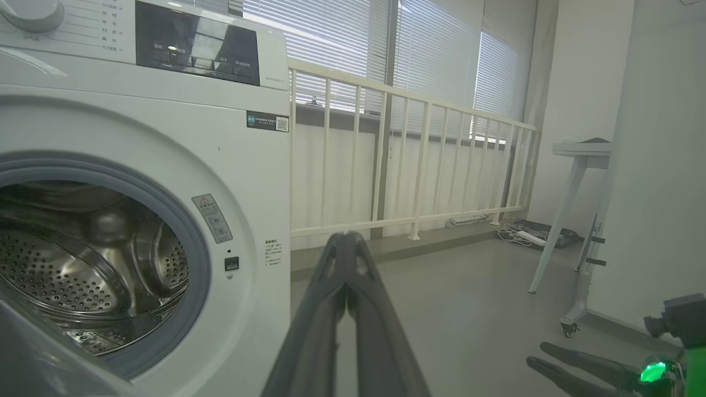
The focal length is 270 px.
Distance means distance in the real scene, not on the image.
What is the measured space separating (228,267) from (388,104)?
1254 millimetres

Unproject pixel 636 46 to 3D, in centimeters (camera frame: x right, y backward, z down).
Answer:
(98.3, -86.8, -51.2)

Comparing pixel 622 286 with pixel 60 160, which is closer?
pixel 60 160

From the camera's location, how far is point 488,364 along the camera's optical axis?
827 mm

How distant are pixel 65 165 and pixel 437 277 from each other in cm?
145.0

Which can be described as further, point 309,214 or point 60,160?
point 309,214

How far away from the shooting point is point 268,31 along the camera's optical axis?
1.305 feet

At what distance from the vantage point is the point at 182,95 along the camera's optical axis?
0.342 metres

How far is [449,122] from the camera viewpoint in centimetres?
171.1

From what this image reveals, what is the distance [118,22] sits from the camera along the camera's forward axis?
299 mm

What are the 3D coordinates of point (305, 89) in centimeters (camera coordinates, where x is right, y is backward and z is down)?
(-21.1, -123.1, -47.7)

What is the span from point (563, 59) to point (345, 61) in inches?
84.66

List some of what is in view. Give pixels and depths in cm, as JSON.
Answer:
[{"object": "power strip", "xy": [524, 236], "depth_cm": 196.4}, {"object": "white railing", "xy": [413, 160], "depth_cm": 163.5}]

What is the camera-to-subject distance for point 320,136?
1359mm

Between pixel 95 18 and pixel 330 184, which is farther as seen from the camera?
pixel 330 184

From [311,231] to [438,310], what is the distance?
26.91 inches

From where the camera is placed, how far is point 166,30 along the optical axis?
327 millimetres

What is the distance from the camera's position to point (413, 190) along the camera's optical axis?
1683 mm
